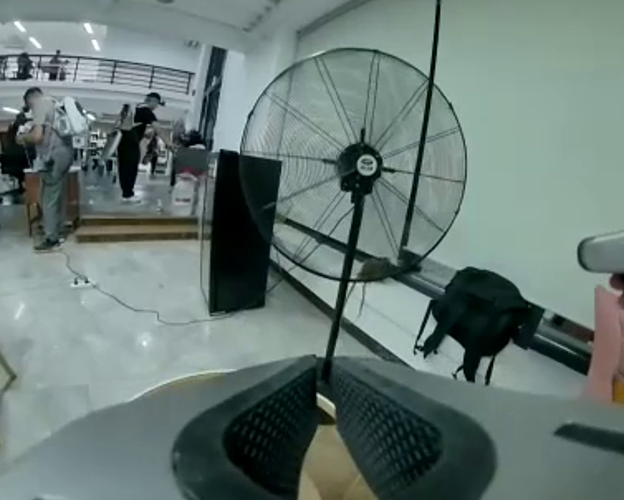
how far apart pixel (138, 315) and pixel (457, 40)
A: 455cm B: 272cm
=> B
How far from the camera would you say pixel (220, 325) is?
A: 373cm B: 163cm C: 563cm D: 247cm
=> B
Determine whether pixel (129, 196) is positioned at a distance of less than 800cm from the camera.
A: No B: Yes
=> B
Please report the distance between the lens and pixel (477, 159).
A: 174cm B: 112cm C: 72cm
=> B
